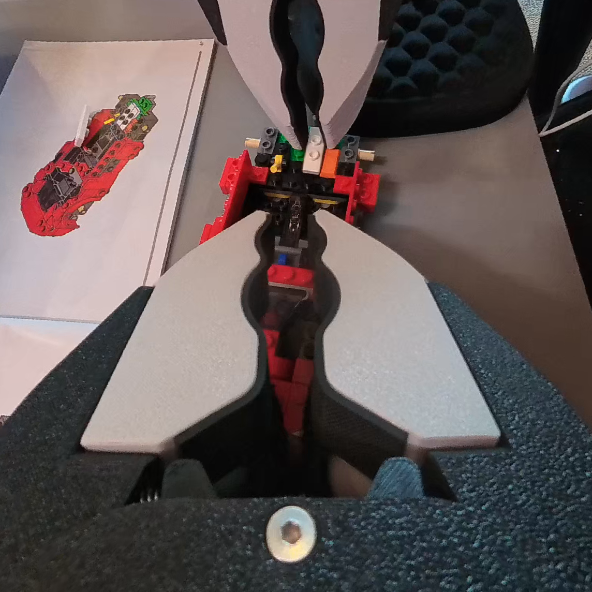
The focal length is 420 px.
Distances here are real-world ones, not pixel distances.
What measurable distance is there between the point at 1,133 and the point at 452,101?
0.249 meters

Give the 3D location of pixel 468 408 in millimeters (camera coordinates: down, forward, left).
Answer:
(18, 71, -28)

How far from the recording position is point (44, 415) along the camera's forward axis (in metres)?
0.071

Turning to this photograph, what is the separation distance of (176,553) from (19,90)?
0.943 feet

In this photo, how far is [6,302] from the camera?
0.632 feet

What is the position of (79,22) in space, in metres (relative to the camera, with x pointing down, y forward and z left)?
(-0.184, 0.257, 0.145)

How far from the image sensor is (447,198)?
19.5 cm

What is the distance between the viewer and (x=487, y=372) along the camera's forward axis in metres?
0.077

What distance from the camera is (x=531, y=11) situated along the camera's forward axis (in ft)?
3.633

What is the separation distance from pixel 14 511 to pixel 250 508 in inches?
1.27

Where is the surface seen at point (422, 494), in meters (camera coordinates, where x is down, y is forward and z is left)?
(0.027, 0.063, -0.018)

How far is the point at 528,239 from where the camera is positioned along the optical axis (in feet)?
0.608

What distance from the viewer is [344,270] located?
0.327 ft

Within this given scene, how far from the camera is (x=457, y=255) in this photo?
18.6 cm

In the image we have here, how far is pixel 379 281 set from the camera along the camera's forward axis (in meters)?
0.096

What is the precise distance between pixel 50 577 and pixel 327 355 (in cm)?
4.9
